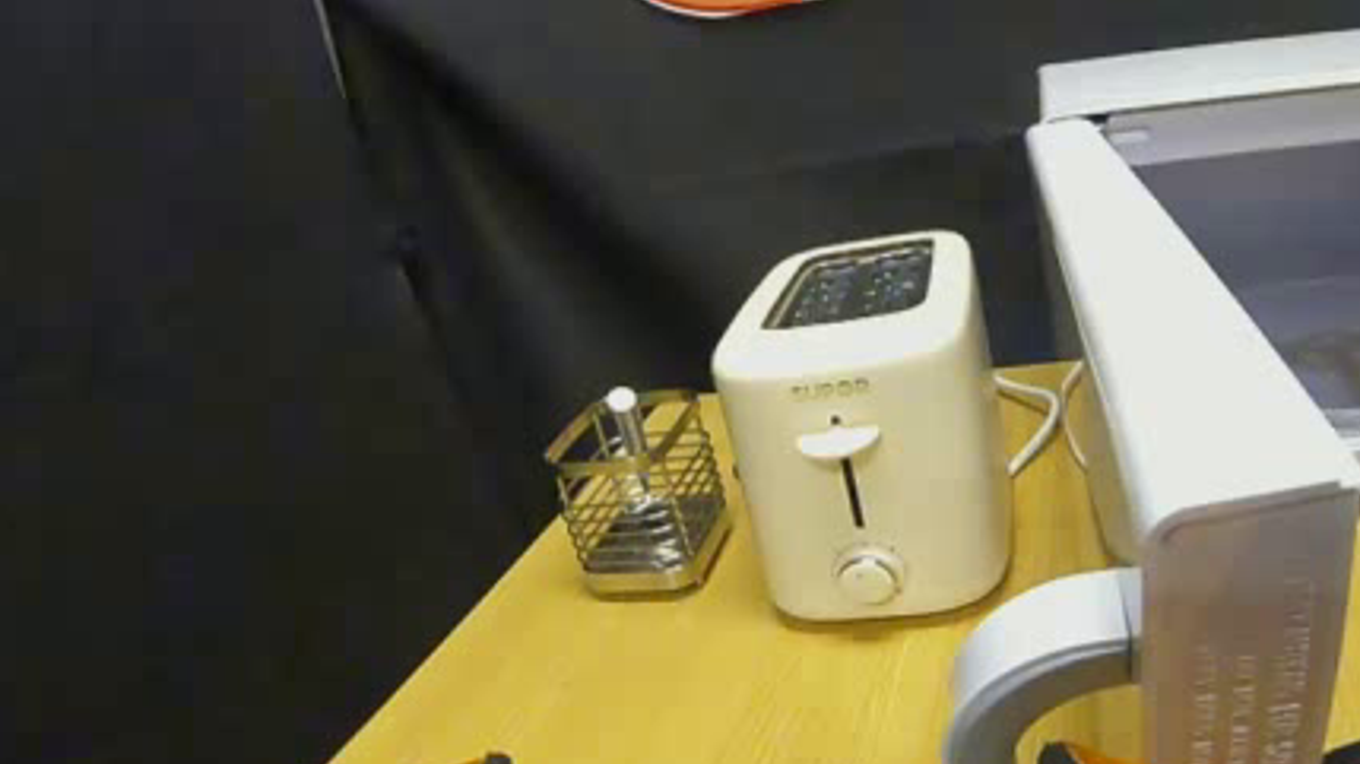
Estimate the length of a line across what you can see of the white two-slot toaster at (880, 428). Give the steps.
Actual span ≈ 11.7 cm
Opposite edges: (734, 455), (993, 409)
Apparent span = sqrt((993 - 734)^2 + (455 - 409)^2) = 263 px
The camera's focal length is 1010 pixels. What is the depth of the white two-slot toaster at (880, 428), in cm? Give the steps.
Depth = focal length * actual span / apparent span = 1010 * 11.7 / 263 = 44.9 cm
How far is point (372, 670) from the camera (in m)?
0.796
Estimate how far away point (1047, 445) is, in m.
0.610
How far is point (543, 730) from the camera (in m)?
0.427
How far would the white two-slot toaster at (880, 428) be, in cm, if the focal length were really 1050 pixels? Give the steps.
Depth = focal length * actual span / apparent span = 1050 * 11.7 / 263 = 46.7 cm
